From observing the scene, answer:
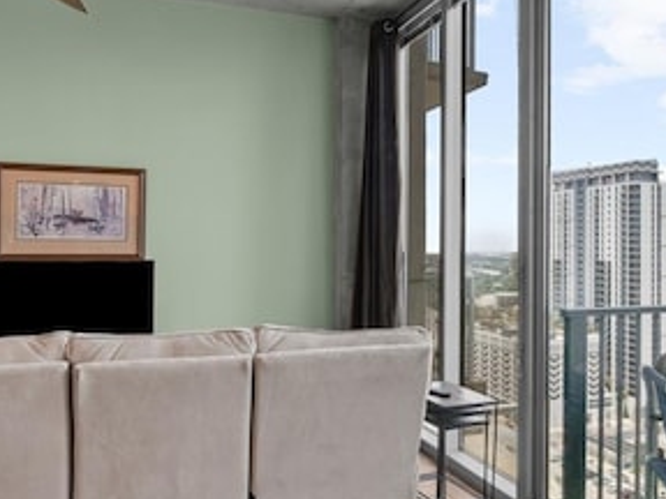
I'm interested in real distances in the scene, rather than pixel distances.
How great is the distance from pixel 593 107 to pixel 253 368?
1717 mm

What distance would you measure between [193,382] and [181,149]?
2734 millimetres

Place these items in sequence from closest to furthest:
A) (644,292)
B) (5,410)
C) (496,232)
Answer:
(5,410) → (644,292) → (496,232)

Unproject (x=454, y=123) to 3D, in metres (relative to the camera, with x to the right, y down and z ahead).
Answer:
(0.73, -0.74, 3.95)

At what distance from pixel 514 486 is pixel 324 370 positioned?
1453 mm

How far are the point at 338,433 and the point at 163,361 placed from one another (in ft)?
2.18

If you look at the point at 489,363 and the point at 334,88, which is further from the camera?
the point at 334,88

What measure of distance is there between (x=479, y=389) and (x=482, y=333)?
1.01 feet

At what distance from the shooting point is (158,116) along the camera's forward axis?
4.62 meters

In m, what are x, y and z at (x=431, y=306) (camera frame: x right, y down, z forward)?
(0.64, 0.36, 4.27)

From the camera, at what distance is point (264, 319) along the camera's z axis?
190 inches

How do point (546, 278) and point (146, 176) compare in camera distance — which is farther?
point (146, 176)

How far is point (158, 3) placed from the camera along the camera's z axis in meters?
4.64

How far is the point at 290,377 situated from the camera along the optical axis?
7.58ft

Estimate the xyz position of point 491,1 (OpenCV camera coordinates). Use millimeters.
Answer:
(875, -1349, 3644)

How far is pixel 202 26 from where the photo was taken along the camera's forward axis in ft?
15.5

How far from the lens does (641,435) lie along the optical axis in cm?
275

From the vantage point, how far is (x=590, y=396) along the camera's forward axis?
2902mm

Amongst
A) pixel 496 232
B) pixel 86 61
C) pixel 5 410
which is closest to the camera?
pixel 5 410

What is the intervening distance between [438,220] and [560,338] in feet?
4.48

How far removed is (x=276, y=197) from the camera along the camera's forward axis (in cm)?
483

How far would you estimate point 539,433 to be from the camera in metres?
2.99

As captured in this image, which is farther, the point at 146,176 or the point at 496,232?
the point at 146,176
